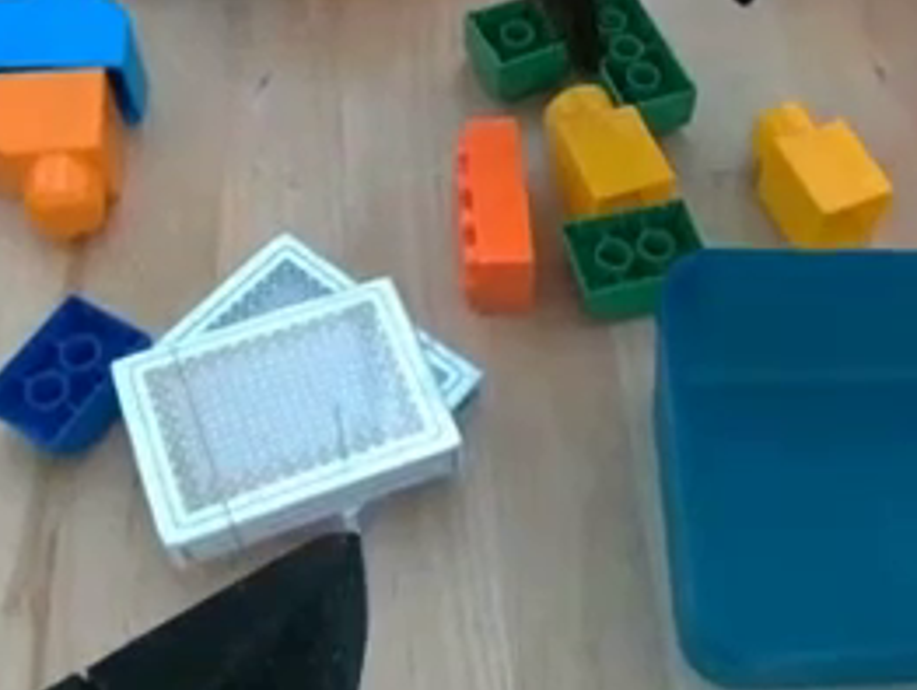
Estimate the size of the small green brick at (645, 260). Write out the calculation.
Actual size ≈ 4.5 cm
Edge pixels: (575, 275), (698, 250)
Size in pixels = √((698 − 575)² + (275 − 250)²) = 126 px
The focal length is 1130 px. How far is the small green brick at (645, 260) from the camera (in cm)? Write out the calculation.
Distance from the camera = focal length × actual size ÷ size in pixels = 1130 × 4.5 ÷ 126 = 40.4 cm
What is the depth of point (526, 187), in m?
0.43
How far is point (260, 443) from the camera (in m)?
0.33
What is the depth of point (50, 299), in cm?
39.5
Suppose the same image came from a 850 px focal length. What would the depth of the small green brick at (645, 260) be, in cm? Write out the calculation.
Distance from the camera = focal length × actual size ÷ size in pixels = 850 × 4.5 ÷ 126 = 30.4 cm
